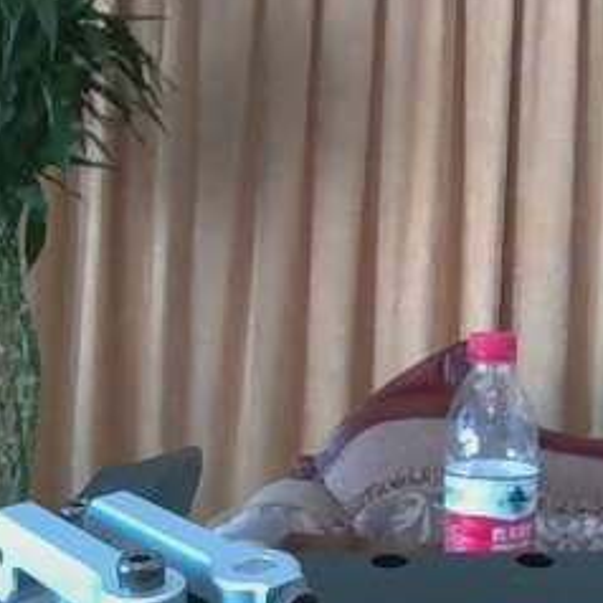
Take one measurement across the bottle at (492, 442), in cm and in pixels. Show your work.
True size: about 5.8 cm
Edge pixels: (448, 439), (537, 446)
Size in the image = sqrt((537 - 448)^2 + (446 - 439)^2) = 89 px
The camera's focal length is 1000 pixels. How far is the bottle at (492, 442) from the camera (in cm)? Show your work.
Depth = focal length * true size / size in the image = 1000 * 5.8 / 89 = 65.2 cm
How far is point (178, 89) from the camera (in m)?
2.72
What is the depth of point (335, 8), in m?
2.68
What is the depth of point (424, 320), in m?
2.60
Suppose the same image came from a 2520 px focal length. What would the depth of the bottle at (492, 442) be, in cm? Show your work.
Depth = focal length * true size / size in the image = 2520 * 5.8 / 89 = 164.2 cm
